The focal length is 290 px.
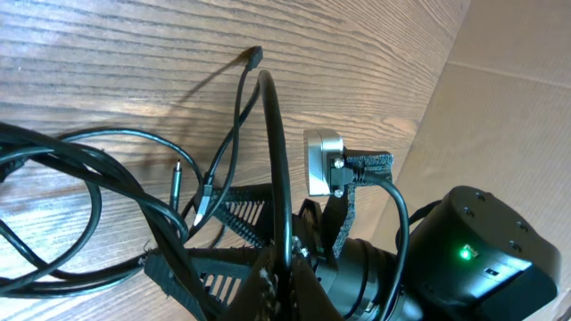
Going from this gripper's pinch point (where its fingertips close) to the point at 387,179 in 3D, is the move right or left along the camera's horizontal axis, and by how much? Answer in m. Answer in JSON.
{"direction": "right", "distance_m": 0.062}

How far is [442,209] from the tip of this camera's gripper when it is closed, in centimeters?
12.6

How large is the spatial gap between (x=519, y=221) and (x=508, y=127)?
1.972ft

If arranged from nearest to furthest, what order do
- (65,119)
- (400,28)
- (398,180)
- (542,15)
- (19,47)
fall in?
(19,47), (65,119), (400,28), (542,15), (398,180)

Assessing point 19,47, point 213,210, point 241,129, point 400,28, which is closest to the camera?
point 19,47

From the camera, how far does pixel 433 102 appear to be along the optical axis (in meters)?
0.749

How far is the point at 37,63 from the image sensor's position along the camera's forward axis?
16.7 centimetres

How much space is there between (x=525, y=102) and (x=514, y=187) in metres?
0.189

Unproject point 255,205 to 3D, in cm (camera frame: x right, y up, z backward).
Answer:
(-2.8, -4.0, -26.4)

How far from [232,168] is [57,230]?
142mm

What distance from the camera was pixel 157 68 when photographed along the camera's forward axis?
0.218m

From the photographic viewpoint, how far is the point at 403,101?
24.21 inches

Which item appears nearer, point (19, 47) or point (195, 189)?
point (19, 47)

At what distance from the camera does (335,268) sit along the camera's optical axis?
0.546 feet

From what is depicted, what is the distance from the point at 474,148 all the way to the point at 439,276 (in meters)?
0.644

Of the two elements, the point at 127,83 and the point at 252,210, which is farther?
the point at 252,210

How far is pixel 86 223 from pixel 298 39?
0.866 ft

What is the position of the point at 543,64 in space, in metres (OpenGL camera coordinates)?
(0.539, 0.202, -0.602)

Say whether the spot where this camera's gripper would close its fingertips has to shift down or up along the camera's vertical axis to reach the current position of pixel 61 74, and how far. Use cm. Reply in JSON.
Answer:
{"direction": "up", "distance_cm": 8.7}

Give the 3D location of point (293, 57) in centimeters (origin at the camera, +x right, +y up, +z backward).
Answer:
(0.8, 11.5, -32.0)

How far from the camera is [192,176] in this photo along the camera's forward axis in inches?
11.24

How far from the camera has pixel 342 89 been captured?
419 mm

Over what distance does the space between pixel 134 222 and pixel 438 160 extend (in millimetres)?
731

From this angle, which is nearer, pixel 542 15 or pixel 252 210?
pixel 252 210

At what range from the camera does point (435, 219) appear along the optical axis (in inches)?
7.04

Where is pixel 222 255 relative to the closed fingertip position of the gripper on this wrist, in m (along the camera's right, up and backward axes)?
(-0.033, -0.017, -0.061)

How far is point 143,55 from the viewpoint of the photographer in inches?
8.15
